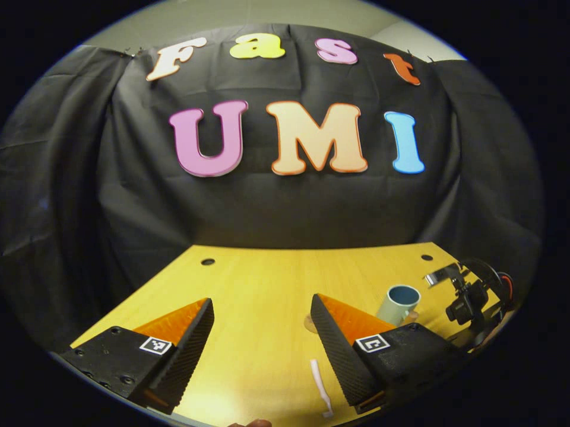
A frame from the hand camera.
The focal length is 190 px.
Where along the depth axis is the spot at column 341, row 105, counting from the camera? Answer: 58.0 cm
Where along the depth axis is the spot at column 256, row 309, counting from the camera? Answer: 38.4 cm
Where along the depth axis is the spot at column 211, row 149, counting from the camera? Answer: 60.4 cm
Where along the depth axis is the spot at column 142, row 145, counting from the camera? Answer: 56.0 cm
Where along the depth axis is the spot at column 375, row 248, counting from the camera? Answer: 71.7 cm
